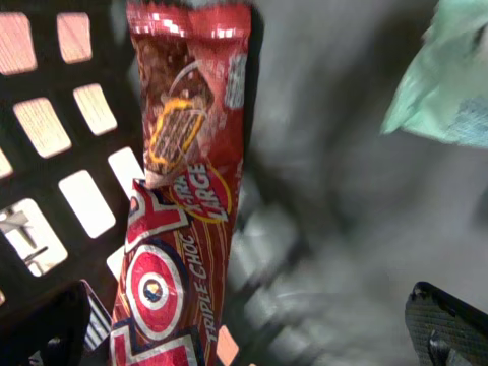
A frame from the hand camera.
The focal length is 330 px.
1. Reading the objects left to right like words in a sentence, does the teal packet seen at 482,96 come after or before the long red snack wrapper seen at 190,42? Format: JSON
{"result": "after"}
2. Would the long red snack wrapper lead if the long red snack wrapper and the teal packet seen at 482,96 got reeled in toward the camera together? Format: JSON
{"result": "no"}
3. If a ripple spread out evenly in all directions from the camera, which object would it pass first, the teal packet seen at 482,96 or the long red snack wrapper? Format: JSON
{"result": "the teal packet"}
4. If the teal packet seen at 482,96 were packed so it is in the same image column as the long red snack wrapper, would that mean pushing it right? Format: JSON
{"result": "no"}
